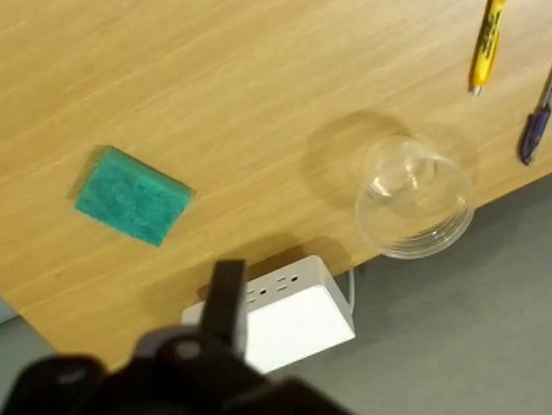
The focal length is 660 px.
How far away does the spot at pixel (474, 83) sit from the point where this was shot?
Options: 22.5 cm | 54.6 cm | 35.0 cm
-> 54.6 cm
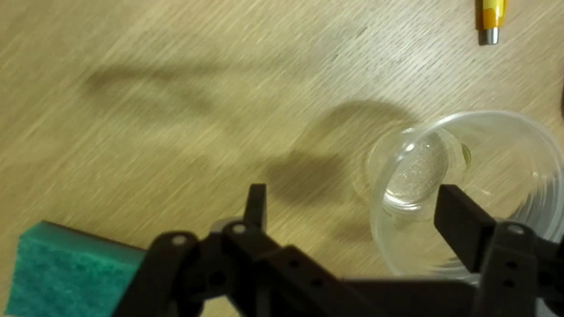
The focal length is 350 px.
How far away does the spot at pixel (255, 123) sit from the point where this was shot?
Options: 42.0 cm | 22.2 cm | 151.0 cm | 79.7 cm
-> 22.2 cm
